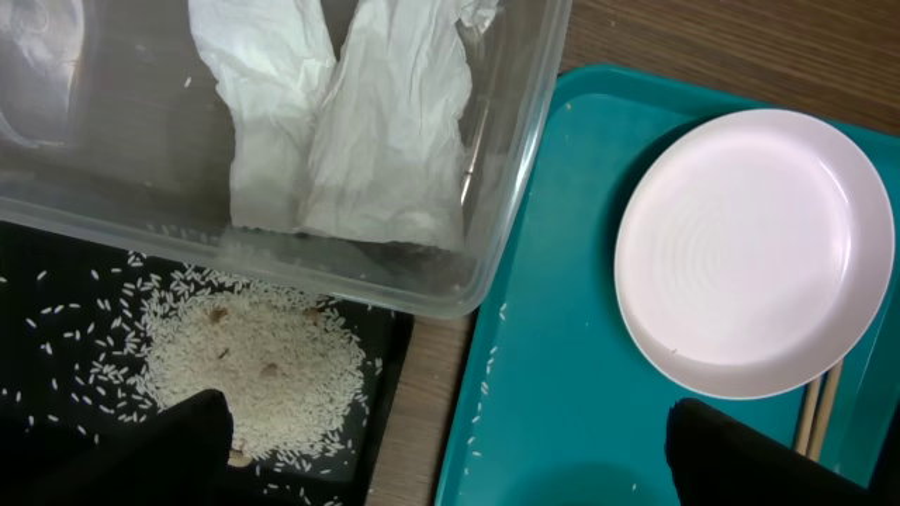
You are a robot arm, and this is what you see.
Input: Please estimate the fingertips' distance from the shallow black tray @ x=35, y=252. Answer in cm.
Output: 31.4
